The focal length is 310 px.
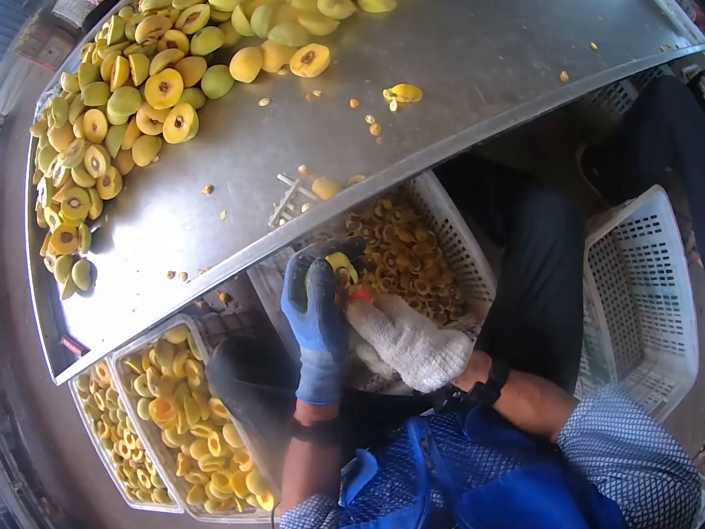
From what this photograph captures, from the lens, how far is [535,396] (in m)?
0.277

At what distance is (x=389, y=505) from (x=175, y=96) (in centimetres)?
61.3

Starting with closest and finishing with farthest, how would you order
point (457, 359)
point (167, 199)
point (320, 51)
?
point (457, 359) < point (320, 51) < point (167, 199)

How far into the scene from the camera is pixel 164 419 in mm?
525

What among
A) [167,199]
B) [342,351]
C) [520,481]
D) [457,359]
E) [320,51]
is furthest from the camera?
[167,199]

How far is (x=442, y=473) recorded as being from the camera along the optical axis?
232 mm

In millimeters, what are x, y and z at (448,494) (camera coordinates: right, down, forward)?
(91, 198, 200)

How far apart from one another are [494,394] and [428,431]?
8.4cm

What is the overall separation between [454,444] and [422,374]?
0.086 meters

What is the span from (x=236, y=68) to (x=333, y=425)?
1.876ft

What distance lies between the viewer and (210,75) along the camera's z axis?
0.394 m

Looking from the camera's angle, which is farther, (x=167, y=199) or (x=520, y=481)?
(x=167, y=199)

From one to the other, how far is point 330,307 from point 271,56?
389 millimetres

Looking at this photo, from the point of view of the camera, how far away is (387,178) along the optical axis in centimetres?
31.6

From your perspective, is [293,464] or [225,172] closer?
[293,464]

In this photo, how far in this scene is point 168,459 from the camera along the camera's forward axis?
0.575 meters

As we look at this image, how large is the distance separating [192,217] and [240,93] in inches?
8.66

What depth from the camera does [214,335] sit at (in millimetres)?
594

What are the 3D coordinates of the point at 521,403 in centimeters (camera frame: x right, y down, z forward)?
(19.7, 15.4, 28.2)

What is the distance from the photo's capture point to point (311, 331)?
11.34 inches

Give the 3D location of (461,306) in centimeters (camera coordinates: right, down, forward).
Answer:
(27.0, 10.1, 71.2)

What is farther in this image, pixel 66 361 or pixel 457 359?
pixel 66 361

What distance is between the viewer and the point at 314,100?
38.9cm
